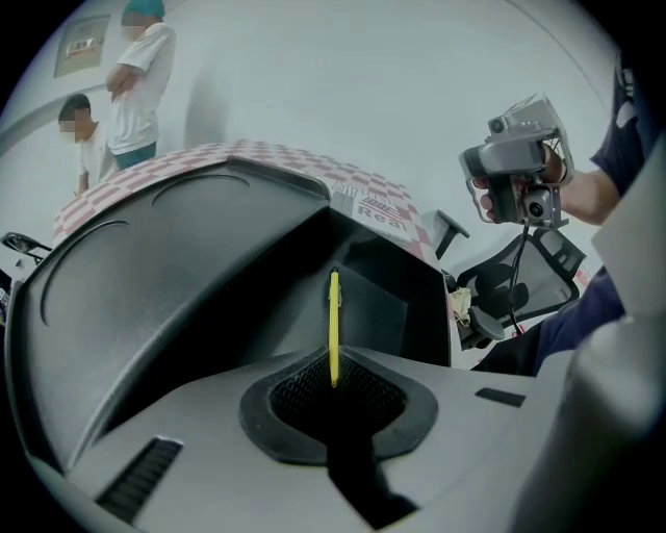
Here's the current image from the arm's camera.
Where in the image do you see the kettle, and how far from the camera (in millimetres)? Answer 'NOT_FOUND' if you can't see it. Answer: NOT_FOUND
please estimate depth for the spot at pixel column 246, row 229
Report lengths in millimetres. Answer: It's 84 millimeters away.
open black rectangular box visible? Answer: yes
